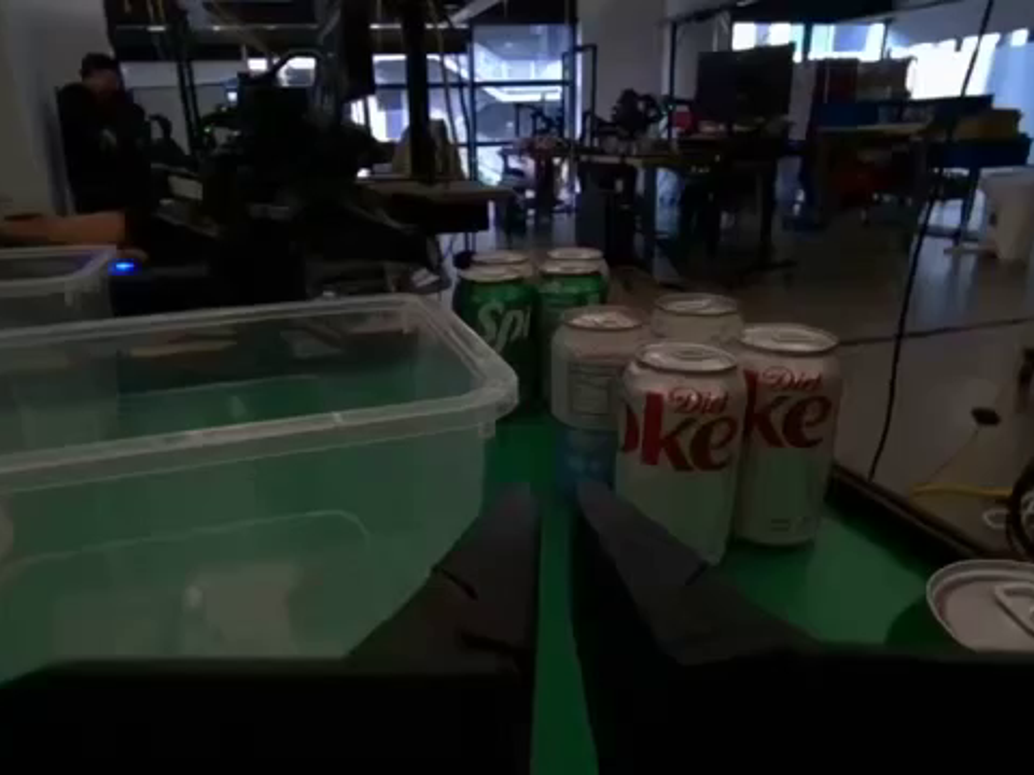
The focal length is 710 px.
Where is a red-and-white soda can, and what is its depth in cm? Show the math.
Pixel: (683, 395)
Opposite edges: (621, 444), (739, 457)
Apparent size = √((739 - 621)² + (457 - 444)²) = 119 px
Real size ≈ 6.0 cm
Distance = focal length × real size / apparent size = 710 × 6.0 / 119 = 35.8 cm
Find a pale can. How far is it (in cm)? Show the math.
Pixel: (692, 315)
Opposite edges: (653, 312), (742, 323)
Apparent size = √((742 - 653)² + (323 - 312)²) = 90 px
Real size ≈ 5.5 cm
Distance = focal length × real size / apparent size = 710 × 5.5 / 90 = 43.4 cm
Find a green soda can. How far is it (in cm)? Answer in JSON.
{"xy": [574, 287], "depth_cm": 60.2}
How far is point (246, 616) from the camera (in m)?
0.279
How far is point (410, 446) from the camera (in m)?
0.265
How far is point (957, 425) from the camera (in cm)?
246.4
